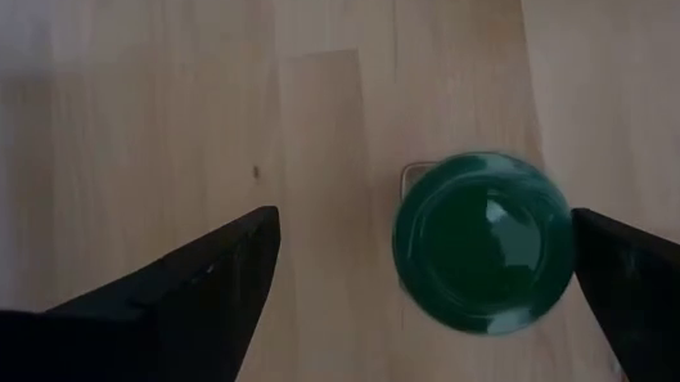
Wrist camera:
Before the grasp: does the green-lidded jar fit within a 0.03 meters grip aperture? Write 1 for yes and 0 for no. 0
